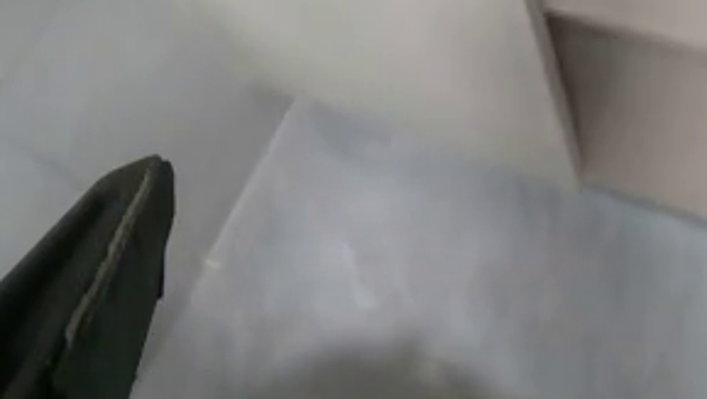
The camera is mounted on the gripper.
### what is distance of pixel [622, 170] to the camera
It's 77.5cm away.

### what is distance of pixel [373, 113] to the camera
It's 88.7cm away.

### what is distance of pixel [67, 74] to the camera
It's 75.9cm away.

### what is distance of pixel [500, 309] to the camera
It's 90.9cm away.

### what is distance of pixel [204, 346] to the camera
It's 105.5cm away.

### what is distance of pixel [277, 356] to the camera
It's 100.8cm away.

